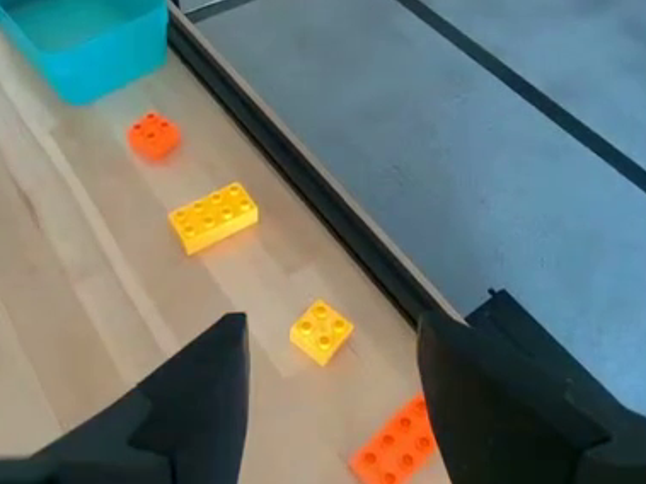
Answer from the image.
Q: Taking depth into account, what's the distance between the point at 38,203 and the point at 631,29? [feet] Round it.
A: 7 feet
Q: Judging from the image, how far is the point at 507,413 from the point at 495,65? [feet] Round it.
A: 6 feet
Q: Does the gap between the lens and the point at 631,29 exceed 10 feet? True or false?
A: False
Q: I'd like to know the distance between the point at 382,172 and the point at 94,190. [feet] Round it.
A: 4 feet
